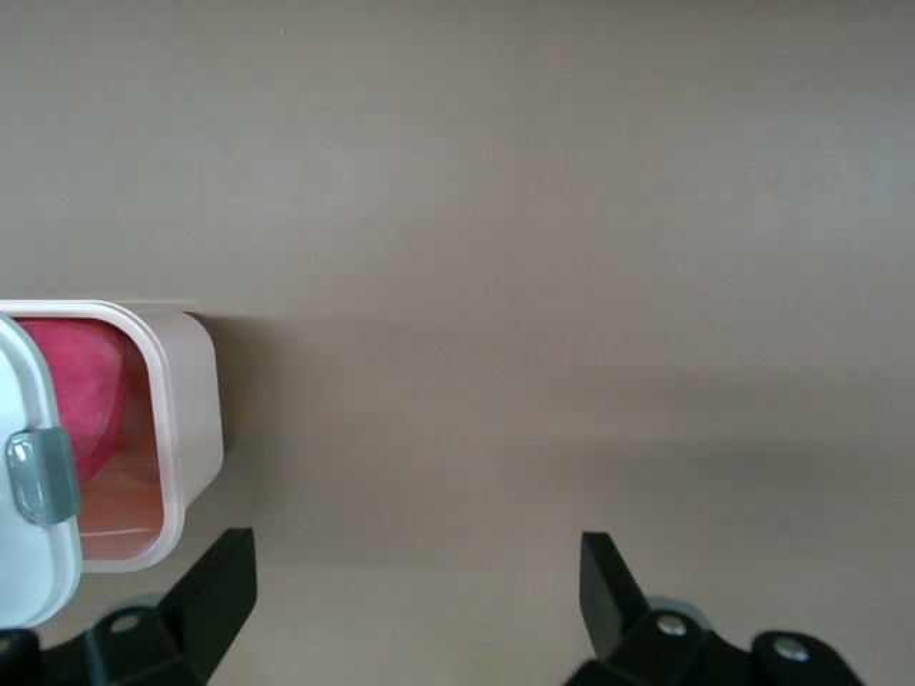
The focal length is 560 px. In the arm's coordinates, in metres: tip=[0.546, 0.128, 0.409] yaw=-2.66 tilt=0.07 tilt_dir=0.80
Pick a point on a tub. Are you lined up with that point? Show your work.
Tub: pixel (186, 415)
Going straight down, the gripper lands at: (474, 347)
Offset right in the image ~ -0.250 m
Offset up in the image ~ -0.043 m
Image right, in the arm's axes = (cos(yaw), sin(yaw)) = (cos(-2.66), sin(-2.66)) = (-0.886, -0.463)
Image up, in the arm's axes = (-sin(yaw), cos(yaw)) = (0.463, -0.886)
Move = offset right * image right + offset up * image up = -0.250 * (-0.886, -0.463) + (-0.043) * (0.463, -0.886) = (0.202, 0.154) m
Goal = tip + move = (0.546, 0.128) + (0.202, 0.154) = (0.748, 0.282) m
Distance to move = sqrt(0.202**2 + 0.154**2) = 0.254 m
Lined up (within 0.02 m)? 0.254 >= 0.02, so no
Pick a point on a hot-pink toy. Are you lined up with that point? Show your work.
Hot-pink toy: pixel (79, 386)
Going straight down, the gripper lands at: (474, 347)
Offset right in the image ~ -0.319 m
Offset up in the image ~ -0.009 m
Image right, in the arm's axes = (cos(yaw), sin(yaw)) = (cos(-2.66), sin(-2.66)) = (-0.886, -0.463)
Image up, in the arm's axes = (-sin(yaw), cos(yaw)) = (0.463, -0.886)
Move = offset right * image right + offset up * image up = -0.319 * (-0.886, -0.463) + (-0.009) * (0.463, -0.886) = (0.278, 0.156) m
Goal = tip + move = (0.546, 0.128) + (0.278, 0.156) = (0.824, 0.284) m
Distance to move = sqrt(0.278**2 + 0.156**2) = 0.319 m
Lined up (within 0.02 m)? 0.319 >= 0.02, so no
